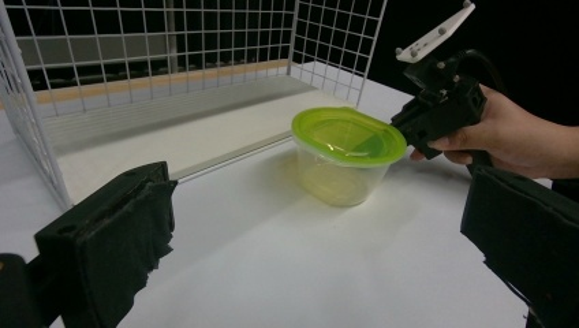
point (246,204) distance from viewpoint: 0.27m.
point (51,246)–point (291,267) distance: 0.18m.
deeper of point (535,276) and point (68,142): Point (68,142).
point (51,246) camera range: 0.05m.
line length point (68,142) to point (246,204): 0.18m.
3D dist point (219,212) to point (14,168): 0.19m.
